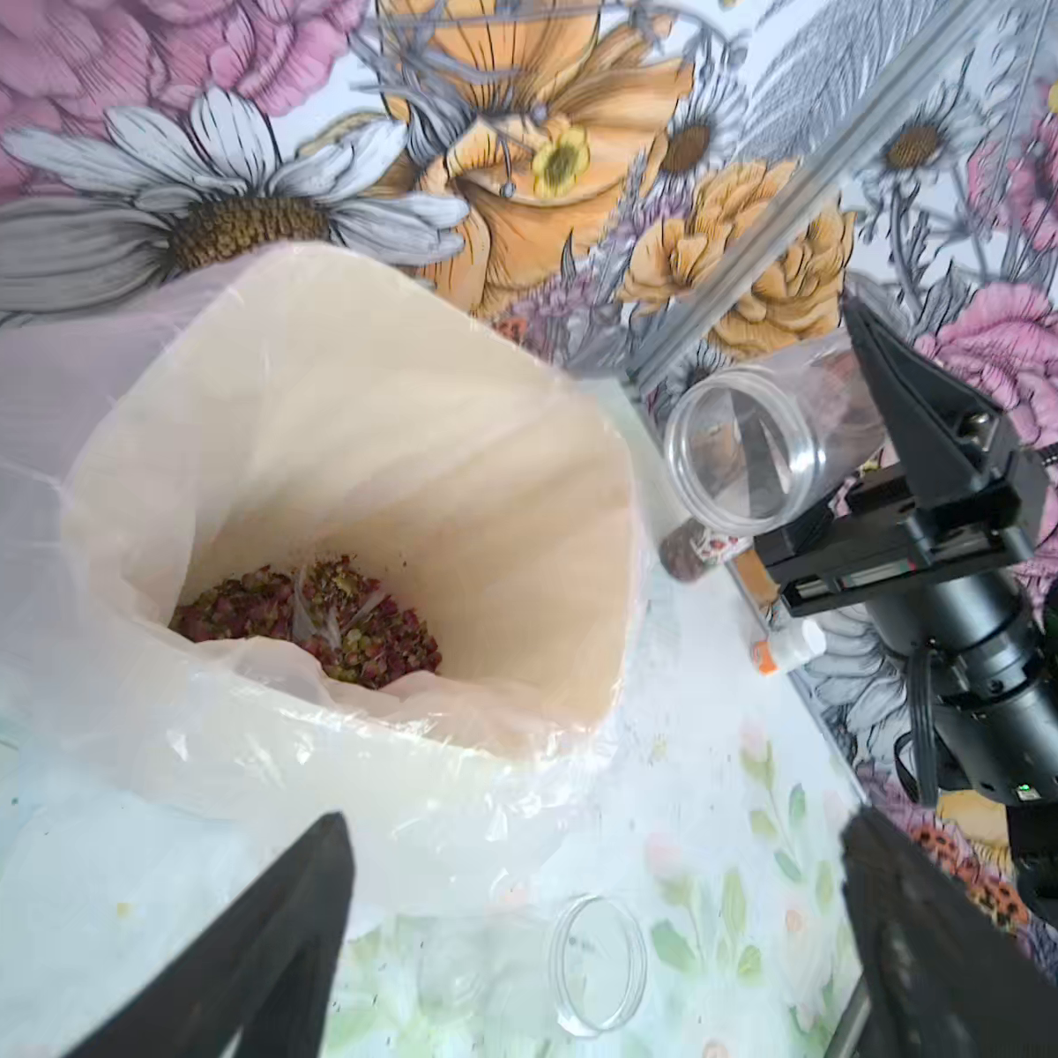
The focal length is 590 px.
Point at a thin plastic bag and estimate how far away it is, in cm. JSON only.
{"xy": [293, 443], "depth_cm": 34.3}
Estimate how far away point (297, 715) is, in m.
0.180
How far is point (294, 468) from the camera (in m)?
0.358
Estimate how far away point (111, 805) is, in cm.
34.1
